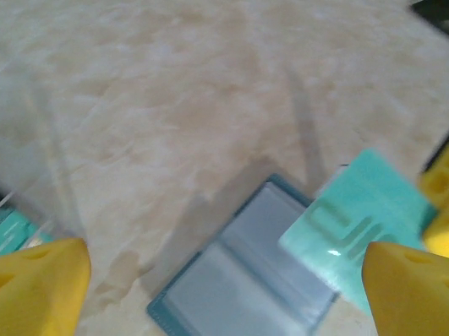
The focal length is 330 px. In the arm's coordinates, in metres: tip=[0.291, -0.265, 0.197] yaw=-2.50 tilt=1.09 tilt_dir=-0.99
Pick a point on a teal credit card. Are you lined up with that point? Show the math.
Teal credit card: at (363, 220)
Going straight down, the gripper lands at: (194, 329)
Gap right in the image ≈ 0.061 m
Gap up in the image ≈ 0.025 m
Image right, in the arm's axes = (cos(yaw), sin(yaw)) = (cos(-2.50), sin(-2.50)) = (-0.801, -0.598)
Image up, in the arm's axes = (-sin(yaw), cos(yaw)) = (0.598, -0.801)
Move = gap right · image right + gap up · image up = 0.061 · (-0.801, -0.598) + 0.025 · (0.598, -0.801) = (-0.034, -0.057) m
Target = tip + move = (0.291, -0.265) + (-0.034, -0.057) = (0.257, -0.322) m
Length of the move = √((-0.034)² + (-0.057)²) = 0.066 m
Lined up (within 0.02 m)? 0.066 ≥ 0.02, so no
